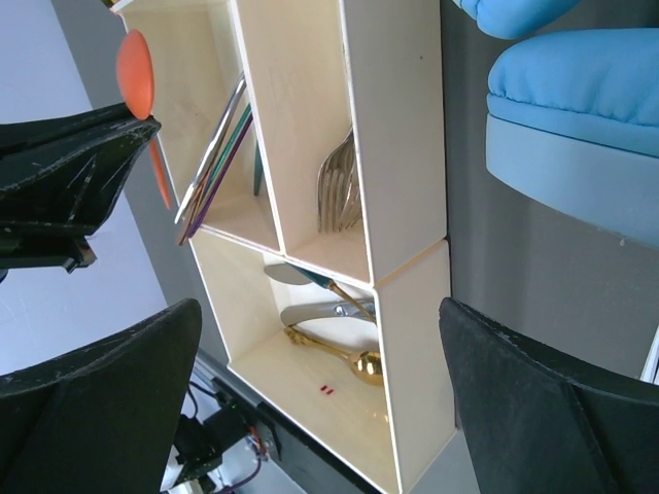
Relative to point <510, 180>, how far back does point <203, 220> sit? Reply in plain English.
Behind point <510, 180>, at a greater camera distance, sits point <203, 220>, by 21.8 centimeters.

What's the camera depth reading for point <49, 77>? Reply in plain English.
From where the picture was taken, point <49, 77> is about 67.8 centimeters away.

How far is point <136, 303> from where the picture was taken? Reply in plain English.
The estimated depth of point <136, 303> from the camera is 85.7 centimeters.

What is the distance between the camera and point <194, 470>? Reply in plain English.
Point <194, 470> has a depth from the camera of 60.3 centimeters.

